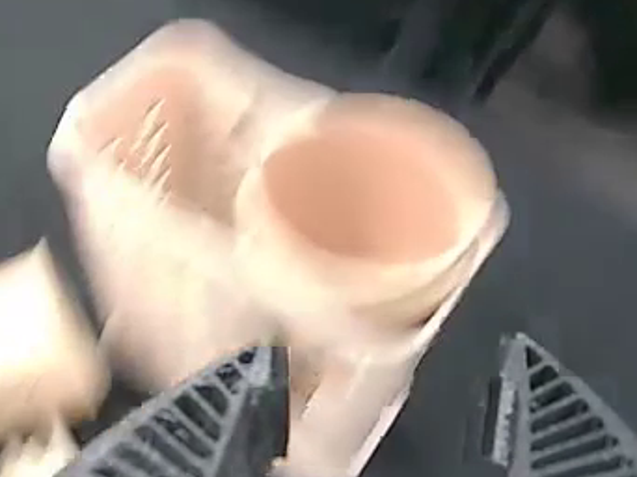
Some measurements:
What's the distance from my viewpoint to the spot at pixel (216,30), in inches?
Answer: Estimated at 19.4 inches.
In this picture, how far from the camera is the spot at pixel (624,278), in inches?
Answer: Looks like 17.3 inches.
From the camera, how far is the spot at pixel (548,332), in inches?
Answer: Its depth is about 16.6 inches.
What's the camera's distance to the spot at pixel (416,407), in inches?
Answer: About 15.6 inches.
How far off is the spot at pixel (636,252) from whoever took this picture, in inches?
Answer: Depth: 17.6 inches.
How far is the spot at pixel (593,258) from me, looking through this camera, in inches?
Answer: Its depth is about 17.5 inches.
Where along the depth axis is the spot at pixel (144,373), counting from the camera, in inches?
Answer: I'd estimate 15.4 inches.
